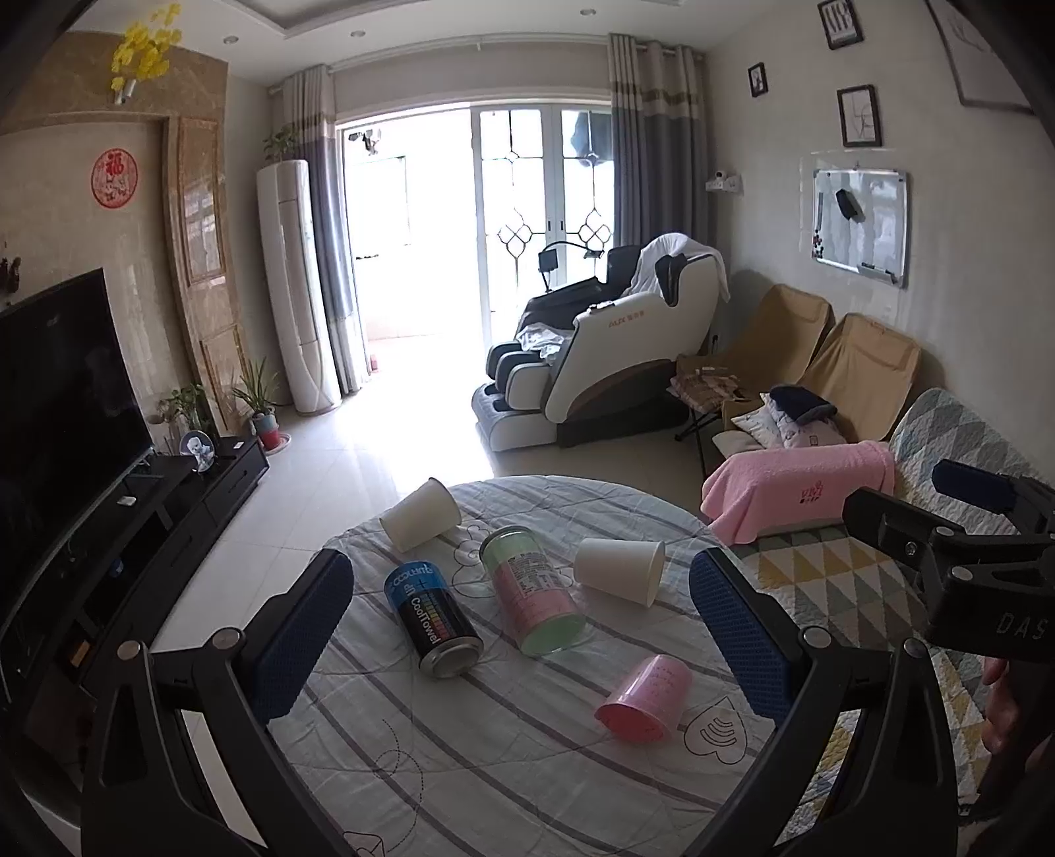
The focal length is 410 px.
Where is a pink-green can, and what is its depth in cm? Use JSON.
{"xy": [532, 597], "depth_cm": 35.5}
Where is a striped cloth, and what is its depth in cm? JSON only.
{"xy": [461, 759], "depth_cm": 26.0}
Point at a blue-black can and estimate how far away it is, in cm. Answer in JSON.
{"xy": [433, 618], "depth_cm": 33.6}
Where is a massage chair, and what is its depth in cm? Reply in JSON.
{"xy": [593, 350], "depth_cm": 176.3}
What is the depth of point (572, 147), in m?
2.365
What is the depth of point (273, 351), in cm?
245.9
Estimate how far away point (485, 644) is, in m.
0.373
